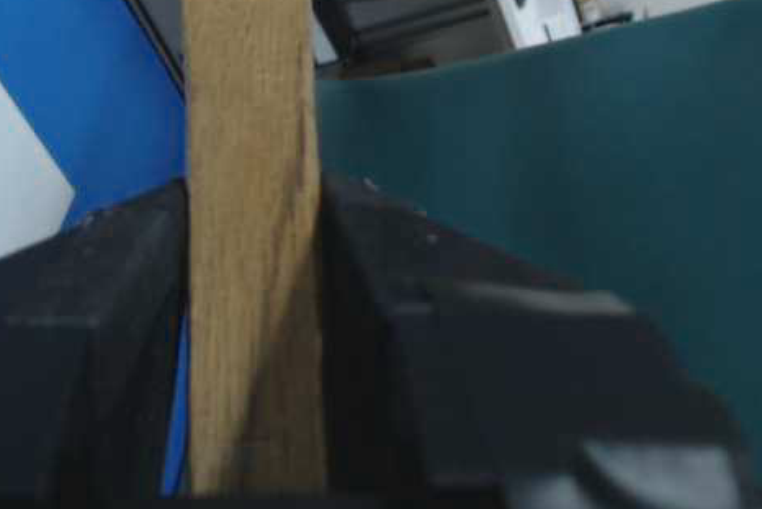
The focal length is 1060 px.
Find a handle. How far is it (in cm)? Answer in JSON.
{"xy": [251, 151], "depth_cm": 13.7}
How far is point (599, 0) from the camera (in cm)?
220.6
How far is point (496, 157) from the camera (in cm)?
60.3
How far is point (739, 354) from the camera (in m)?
0.47
